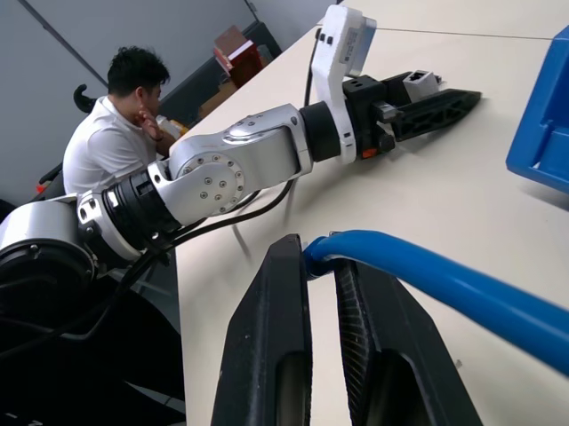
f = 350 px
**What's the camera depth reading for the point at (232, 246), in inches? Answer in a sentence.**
The point at (232, 246) sits 14.0 inches from the camera.

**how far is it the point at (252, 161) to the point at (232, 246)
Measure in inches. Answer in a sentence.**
The distance from the point at (252, 161) to the point at (232, 246) is 4.4 inches.

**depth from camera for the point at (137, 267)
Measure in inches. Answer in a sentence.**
Along the camera's viewing axis, the point at (137, 267) is 11.8 inches out.

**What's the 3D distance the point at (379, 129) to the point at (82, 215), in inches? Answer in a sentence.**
A straight line from the point at (379, 129) to the point at (82, 215) would be 9.5 inches long.

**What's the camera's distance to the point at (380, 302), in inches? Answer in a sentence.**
The z-distance from the camera to the point at (380, 302) is 2.7 inches.

